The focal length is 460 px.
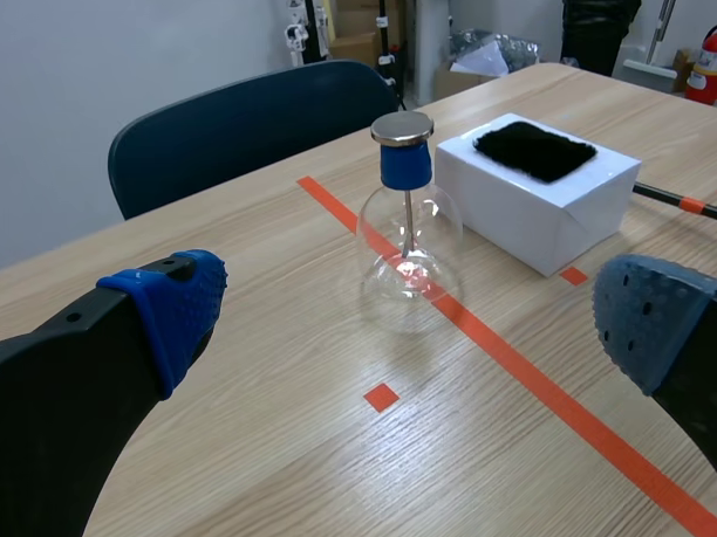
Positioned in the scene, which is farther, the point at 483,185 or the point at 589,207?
the point at 483,185

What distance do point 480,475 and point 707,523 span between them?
0.13m

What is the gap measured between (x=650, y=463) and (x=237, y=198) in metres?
0.49

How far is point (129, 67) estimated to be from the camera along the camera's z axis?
1.48 metres

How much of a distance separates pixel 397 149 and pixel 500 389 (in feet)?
0.64

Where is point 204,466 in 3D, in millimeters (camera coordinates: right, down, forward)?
(-107, 138, 318)

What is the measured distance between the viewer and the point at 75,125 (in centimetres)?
145.1

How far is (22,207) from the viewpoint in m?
1.46

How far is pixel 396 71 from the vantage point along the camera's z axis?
2.48 meters

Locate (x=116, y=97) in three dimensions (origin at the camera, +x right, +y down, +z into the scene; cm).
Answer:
(-77.6, -54.9, 148.8)

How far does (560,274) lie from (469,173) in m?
0.13

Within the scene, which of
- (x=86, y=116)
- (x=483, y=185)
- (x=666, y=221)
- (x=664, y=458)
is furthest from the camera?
(x=86, y=116)

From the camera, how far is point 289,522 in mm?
285

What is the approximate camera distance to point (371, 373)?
0.36m

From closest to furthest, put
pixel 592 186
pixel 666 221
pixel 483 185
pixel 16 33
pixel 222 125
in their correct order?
pixel 592 186 → pixel 483 185 → pixel 666 221 → pixel 222 125 → pixel 16 33

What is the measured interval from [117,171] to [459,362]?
0.48 m

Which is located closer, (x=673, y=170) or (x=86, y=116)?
(x=673, y=170)

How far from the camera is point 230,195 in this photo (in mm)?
582

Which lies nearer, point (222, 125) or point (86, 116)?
point (222, 125)

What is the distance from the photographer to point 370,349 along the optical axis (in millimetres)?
382

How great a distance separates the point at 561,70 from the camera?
0.79m

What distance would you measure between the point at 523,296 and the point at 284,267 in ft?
0.76

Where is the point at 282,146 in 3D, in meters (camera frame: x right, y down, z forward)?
(-0.111, -0.179, 0.682)
